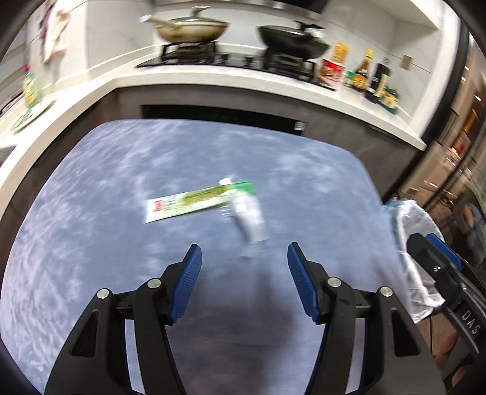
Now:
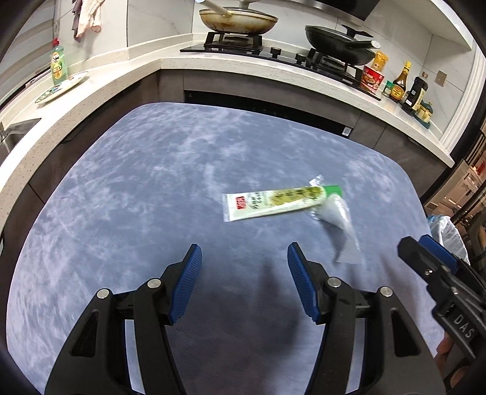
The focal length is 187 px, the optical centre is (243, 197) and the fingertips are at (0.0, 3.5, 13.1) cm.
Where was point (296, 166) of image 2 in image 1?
[220, 167]
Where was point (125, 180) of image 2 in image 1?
[79, 195]
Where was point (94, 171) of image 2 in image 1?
[58, 189]
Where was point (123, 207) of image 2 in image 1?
[76, 217]
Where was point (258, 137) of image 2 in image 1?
[188, 144]
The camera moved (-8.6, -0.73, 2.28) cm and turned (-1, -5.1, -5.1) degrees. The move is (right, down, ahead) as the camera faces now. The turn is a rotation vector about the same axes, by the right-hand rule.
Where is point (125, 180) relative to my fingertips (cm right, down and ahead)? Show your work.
Match in image 1: (79, 195)
Lens distortion: too large to triangulate
Depth by eye ≈ 21.5 cm
Right of the camera ≈ -15.8 cm
Down from the camera ≈ -2.3 cm
Offset = (right, down, depth) − fingertips = (-15.8, -2.3, 21.5) − (0.0, 3.5, 13.1) = (-15.8, -5.8, 8.4) cm
Would closing now pinch that exact spot? no
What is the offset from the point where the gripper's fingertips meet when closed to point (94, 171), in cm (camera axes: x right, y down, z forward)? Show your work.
Match in image 1: (58, 189)
Lens distortion: too large to triangulate
Depth by eye ≈ 22.0 cm
Right of the camera ≈ -23.0 cm
Down from the camera ≈ -4.1 cm
Offset = (right, down, depth) − fingertips = (-23.0, -4.1, 22.0) − (0.0, 3.5, 13.1) = (-23.0, -7.6, 8.9) cm
Would closing now pinch that exact spot? no
